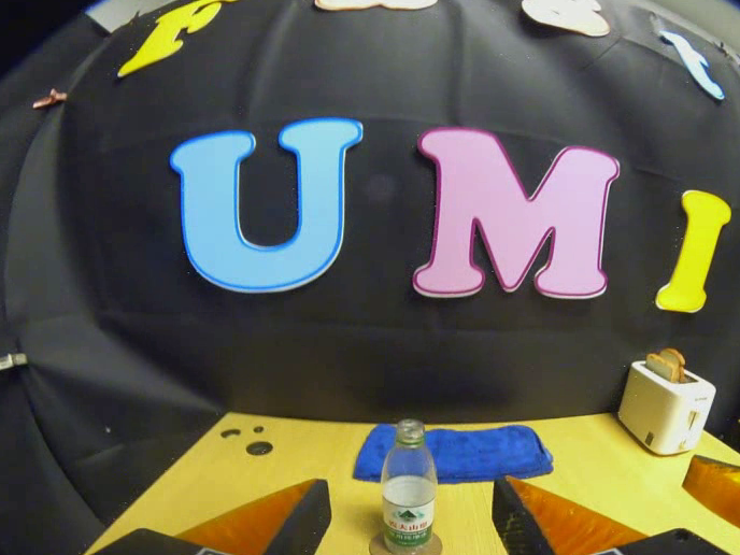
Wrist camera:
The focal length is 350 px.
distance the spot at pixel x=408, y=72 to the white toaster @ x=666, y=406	76 cm
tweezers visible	no
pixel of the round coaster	x=406, y=552
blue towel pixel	x=455, y=453
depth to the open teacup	no open teacup in this image
